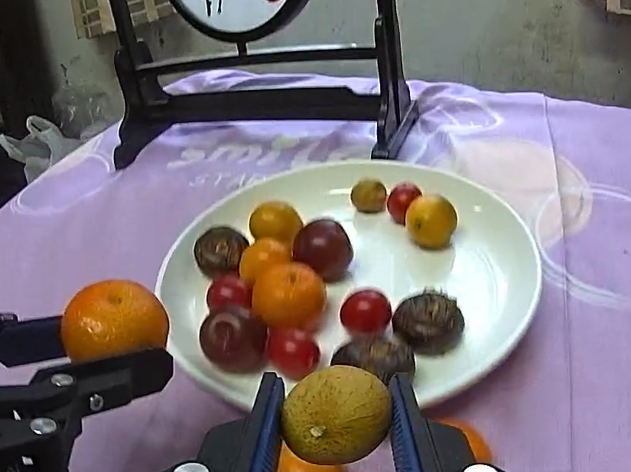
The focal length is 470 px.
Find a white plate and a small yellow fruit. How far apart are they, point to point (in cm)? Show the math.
White plate: pixel (489, 266), depth: about 31.6 cm
Small yellow fruit: pixel (430, 218), depth: about 32.7 cm
Offset across the image: about 5.2 cm
Depth offset = 32.7 - 31.6 = 1.1 cm
Total distance = sqrt(offset across the image^2 + depth offset^2) = sqrt(5.2^2 + 1.1^2) = 5.3 cm
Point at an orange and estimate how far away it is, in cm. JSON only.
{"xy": [115, 315], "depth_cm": 16.3}
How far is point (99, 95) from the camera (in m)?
1.385
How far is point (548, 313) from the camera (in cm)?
28.3
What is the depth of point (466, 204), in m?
0.356
